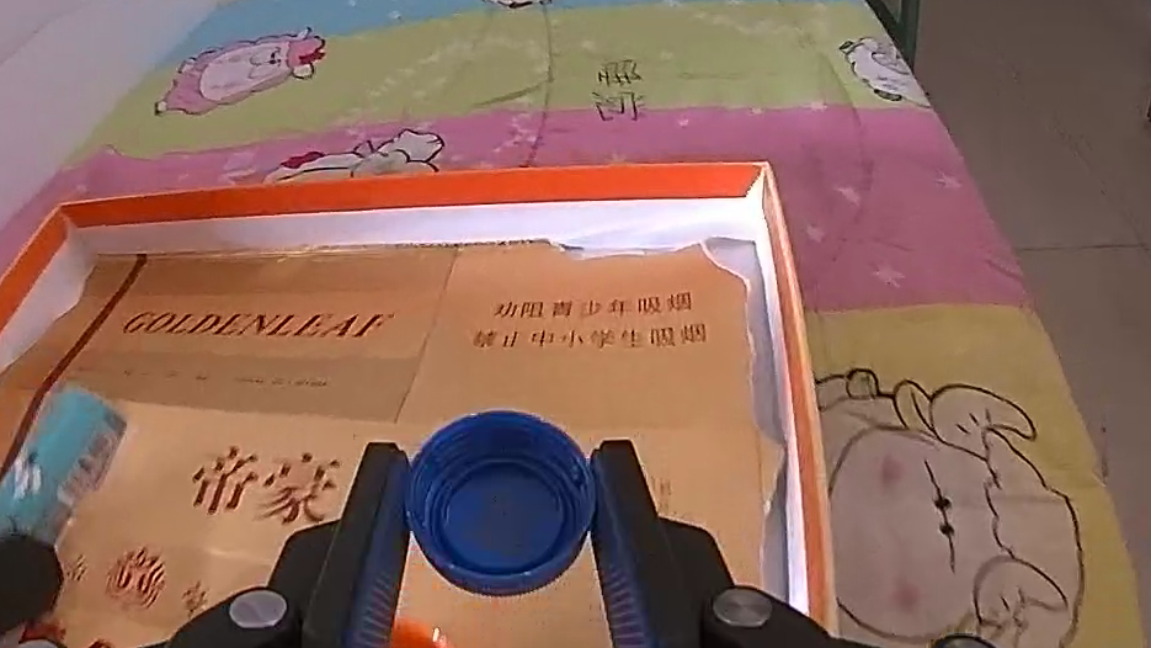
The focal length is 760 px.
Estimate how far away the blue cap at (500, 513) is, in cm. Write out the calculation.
Physical size ~ 3.0 cm
Edges: (500, 410), (500, 594)
Apparent size = 594 - 410 = 184 px
Depth = focal length * physical size / apparent size = 760 * 3.0 / 184 = 12.4 cm
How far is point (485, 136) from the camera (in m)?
0.34
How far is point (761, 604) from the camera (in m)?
0.08
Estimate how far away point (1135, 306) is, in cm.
78.9
